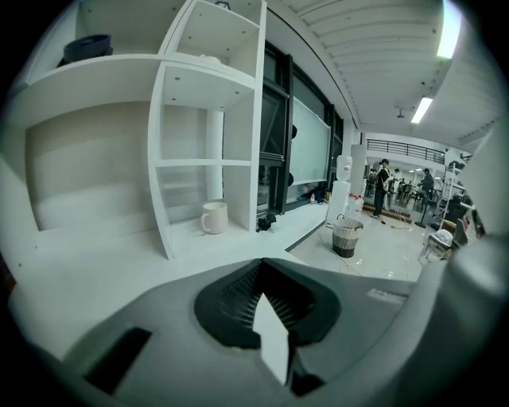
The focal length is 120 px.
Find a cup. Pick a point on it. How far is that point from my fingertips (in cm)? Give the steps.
Where the fingertips would meet: pixel (265, 257), depth ≈ 11.0 cm
Cup: pixel (215, 216), depth ≈ 37.3 cm
Ahead = object depth − fingertip depth = 37.3 − 11.0 = 26.3 cm
Right of the fingertips ≈ -14.3 cm
Down from the fingertips ≈ -0.6 cm
Distance = √(ahead² + right² + down²) = √(26.3² + (-14.3)² + (-0.6)²) = 29.9 cm
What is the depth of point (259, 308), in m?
0.186
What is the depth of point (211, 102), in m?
0.360
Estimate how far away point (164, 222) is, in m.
0.275
